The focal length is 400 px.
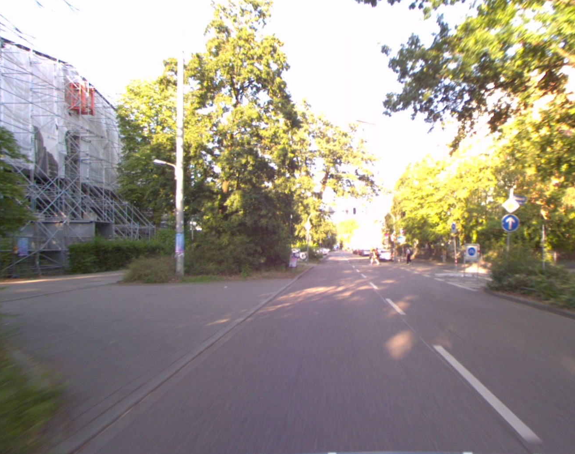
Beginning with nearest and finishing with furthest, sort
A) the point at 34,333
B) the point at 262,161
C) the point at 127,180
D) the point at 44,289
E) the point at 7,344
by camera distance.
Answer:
1. the point at 7,344
2. the point at 34,333
3. the point at 44,289
4. the point at 262,161
5. the point at 127,180

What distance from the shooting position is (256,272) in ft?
74.4

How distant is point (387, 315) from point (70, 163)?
115 ft

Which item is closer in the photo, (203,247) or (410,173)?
(203,247)

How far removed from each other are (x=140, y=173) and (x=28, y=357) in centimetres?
3749

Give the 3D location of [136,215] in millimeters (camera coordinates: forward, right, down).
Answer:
(41758, -14423, -1000)

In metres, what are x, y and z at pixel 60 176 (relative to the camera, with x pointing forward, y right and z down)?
(35.71, -18.26, -4.07)

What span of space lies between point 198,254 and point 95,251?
25.6 feet

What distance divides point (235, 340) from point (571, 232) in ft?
91.9

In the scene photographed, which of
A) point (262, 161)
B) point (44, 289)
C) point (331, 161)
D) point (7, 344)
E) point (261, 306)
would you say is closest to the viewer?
point (7, 344)

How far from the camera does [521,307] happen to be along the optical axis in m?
9.86

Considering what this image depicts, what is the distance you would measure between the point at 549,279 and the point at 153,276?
1458cm

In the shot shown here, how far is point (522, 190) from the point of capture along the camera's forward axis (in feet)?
92.0

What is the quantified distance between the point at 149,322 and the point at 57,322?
1.87 metres

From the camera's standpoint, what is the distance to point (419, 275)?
73.8 ft

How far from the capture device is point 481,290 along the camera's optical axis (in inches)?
572

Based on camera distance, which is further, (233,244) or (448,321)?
(233,244)

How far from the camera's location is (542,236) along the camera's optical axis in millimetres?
27074

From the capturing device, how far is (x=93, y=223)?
29.1 metres

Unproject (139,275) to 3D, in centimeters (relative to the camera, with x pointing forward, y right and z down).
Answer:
(1691, -583, 201)

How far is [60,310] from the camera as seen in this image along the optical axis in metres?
10.9

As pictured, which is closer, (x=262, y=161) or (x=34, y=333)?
(x=34, y=333)

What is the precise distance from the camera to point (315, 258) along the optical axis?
152 ft
